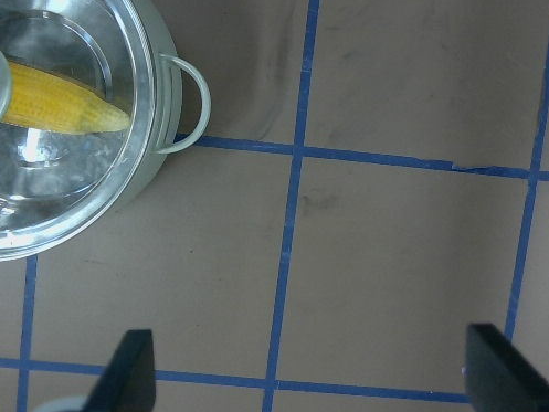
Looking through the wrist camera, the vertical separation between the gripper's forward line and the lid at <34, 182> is 6 mm up.
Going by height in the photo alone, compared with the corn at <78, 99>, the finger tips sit lower.
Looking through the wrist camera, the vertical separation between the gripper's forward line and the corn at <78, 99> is 73 mm up.
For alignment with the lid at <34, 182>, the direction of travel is left.
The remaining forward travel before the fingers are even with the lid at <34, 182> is 257 mm.
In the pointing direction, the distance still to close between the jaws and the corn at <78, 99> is 246 mm.
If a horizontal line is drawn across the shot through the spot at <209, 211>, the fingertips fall below it.
